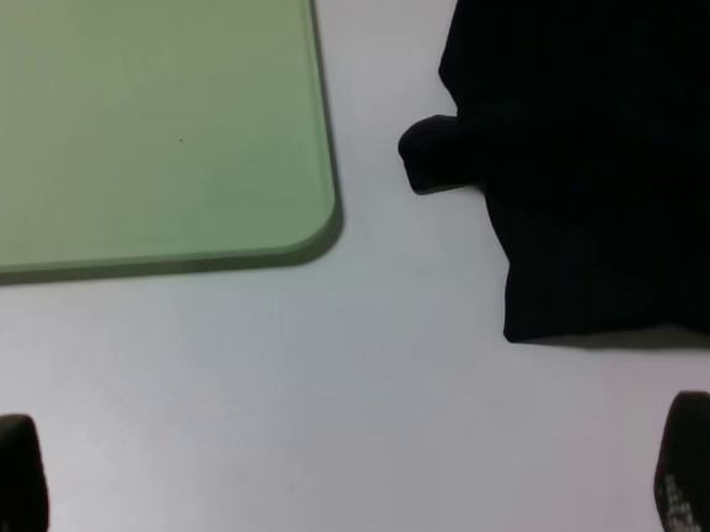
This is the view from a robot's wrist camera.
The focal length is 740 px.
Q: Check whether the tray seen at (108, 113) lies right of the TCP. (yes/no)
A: No.
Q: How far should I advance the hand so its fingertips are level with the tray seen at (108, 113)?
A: 0.343 m.
